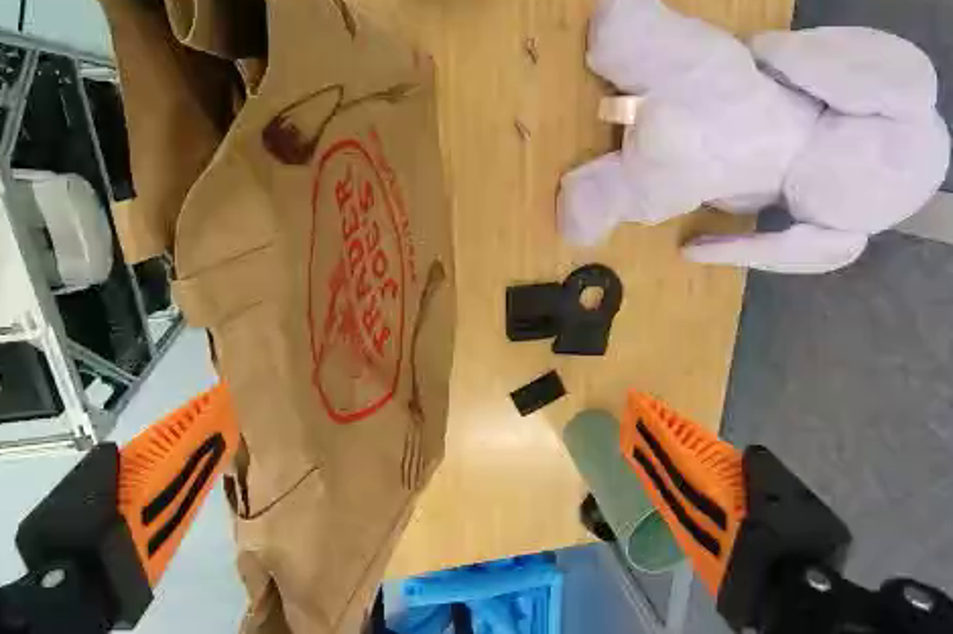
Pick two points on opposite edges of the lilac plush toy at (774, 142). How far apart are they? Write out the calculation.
Physical span ≈ 22.5 cm
Edge pixels: (638, 117), (943, 173)
Span in pixels = √((943 - 638)² + (173 - 117)²) = 310 px
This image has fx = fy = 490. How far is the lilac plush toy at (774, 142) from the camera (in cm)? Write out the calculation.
Distance = focal length × physical span / span in pixels = 490 × 22.5 / 310 = 35.6 cm
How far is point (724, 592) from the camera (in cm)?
9.5
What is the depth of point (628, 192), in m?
0.428
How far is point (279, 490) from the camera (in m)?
0.228
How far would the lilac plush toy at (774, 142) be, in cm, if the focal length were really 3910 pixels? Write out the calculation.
Distance = focal length × physical span / span in pixels = 3910 × 22.5 / 310 = 283.8 cm
